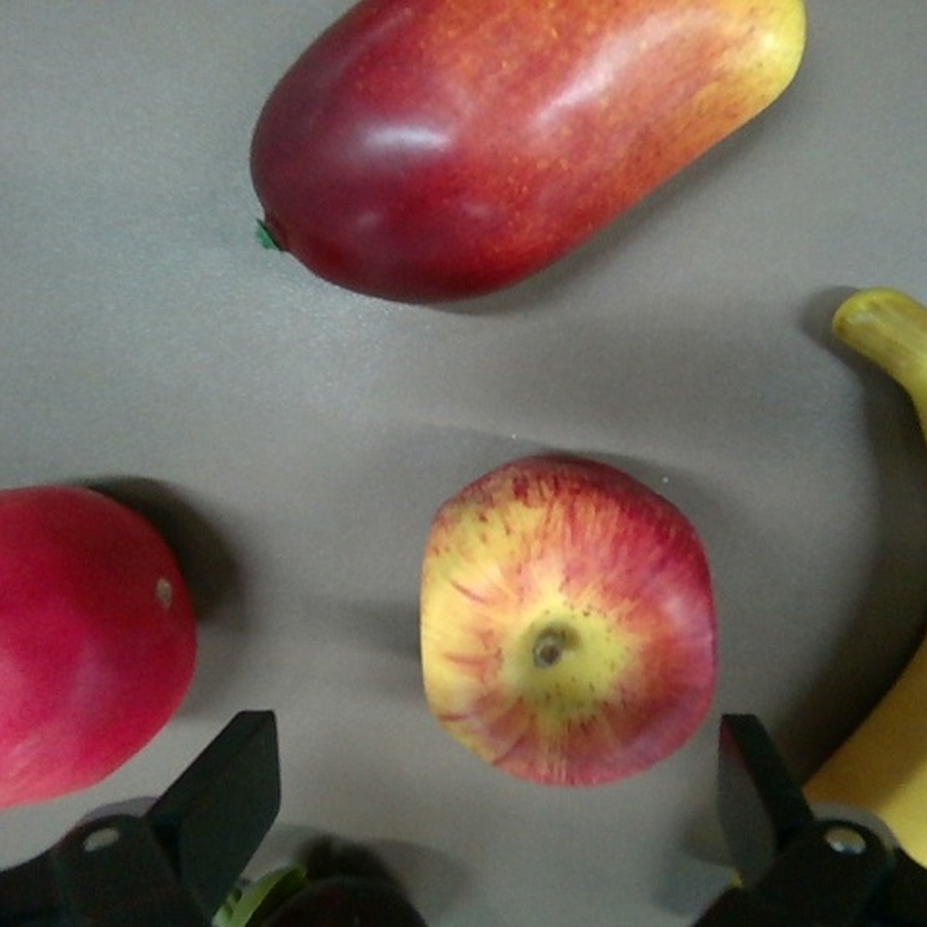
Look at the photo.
> Trimming the image upward from its lower edge, which of the mango at column 520, row 134 or the round fruit at column 35, row 667 is the first to be trimmed off?
the round fruit
> Sweeping upward from the bottom border of the picture, would the mango at column 520, row 134 be reached after the round fruit at column 35, row 667?
yes
> Dragging the mouse pointer from the round fruit at column 35, row 667 to the apple at column 568, row 620 in this image, which way would it move, left or right?
right
> Measured horizontally, which side edge of the photo is a longer distance from the round fruit at column 35, row 667: right or left?
right
